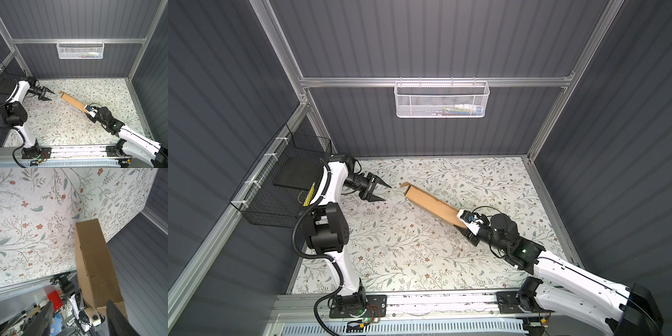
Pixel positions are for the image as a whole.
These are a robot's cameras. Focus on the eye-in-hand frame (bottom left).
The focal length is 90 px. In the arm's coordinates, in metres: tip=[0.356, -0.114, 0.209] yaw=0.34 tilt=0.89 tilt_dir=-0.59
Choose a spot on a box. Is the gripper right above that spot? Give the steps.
Box: pixel (96, 262)
Where the gripper would land: (9, 194)
Gap right in the picture ≈ 0.065 m
Gap up in the picture ≈ -0.061 m
Picture right, in the arm's axes = (cos(yaw), sin(yaw)) = (cos(0.34), sin(0.34)) = (0.943, 0.333)
Picture up, in the arm's axes = (-sin(yaw), cos(yaw)) = (-0.333, 0.943)
Move = gap right · picture right + gap up · picture up = 0.065 · (0.943, 0.333) + (-0.061) · (-0.333, 0.943) = (0.082, -0.036) m
Target = tip + move = (0.356, -0.114) + (0.082, -0.036) = (0.438, -0.150) m
Distance to move = √(0.082² + (-0.036)²) = 0.090 m
Lined up (within 0.02 m)? 0.090 ≥ 0.02, so no
